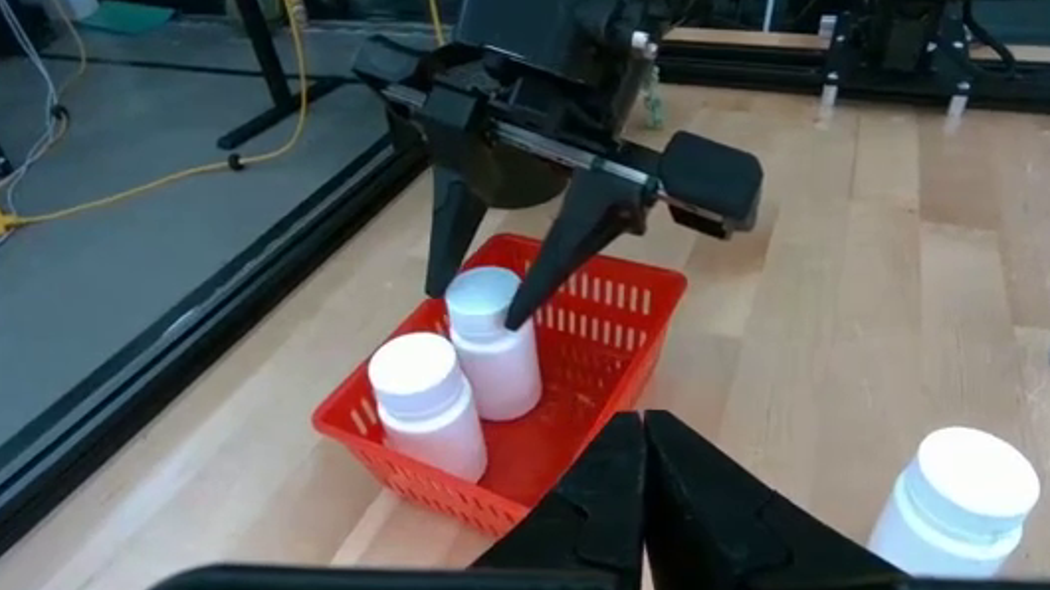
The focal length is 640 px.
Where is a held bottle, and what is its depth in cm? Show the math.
Pixel: (494, 339)
Opposite edges: (472, 268), (517, 415)
Size in the image = √((517 - 472)² + (415 - 268)²) = 154 px
True size ≈ 7.6 cm
Depth = focal length · true size / size in the image = 640 · 7.6 / 154 = 31.6 cm
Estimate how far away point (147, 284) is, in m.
1.88
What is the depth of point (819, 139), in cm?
53.6
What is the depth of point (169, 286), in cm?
186.9
